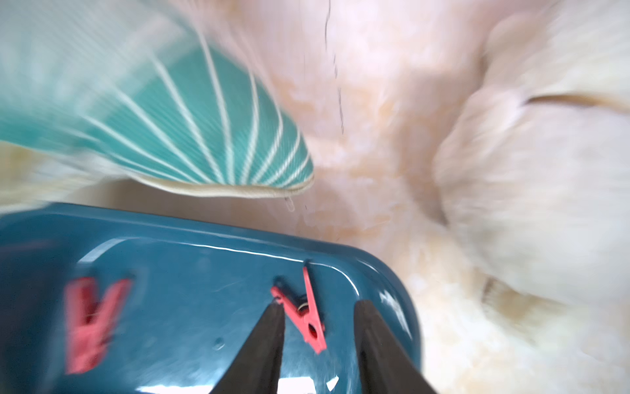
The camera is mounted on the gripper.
If the image is turned a quarter turn clockwise, does the red clothespin at <305, 316> end up lower or higher than the white plush toy at <532, 160>?
higher

Approaching the white plush toy at <532, 160> to sweep it apart from the red clothespin at <305, 316>: come at it from the left or right, in camera terms?
left

After rotating the image 180 degrees, would the red clothespin at <305, 316> be shown higher than the white plush toy at <532, 160>?
yes

Is the claim 'the red clothespin at <305, 316> is nearer the camera than the white plush toy at <532, 160>' true?
no

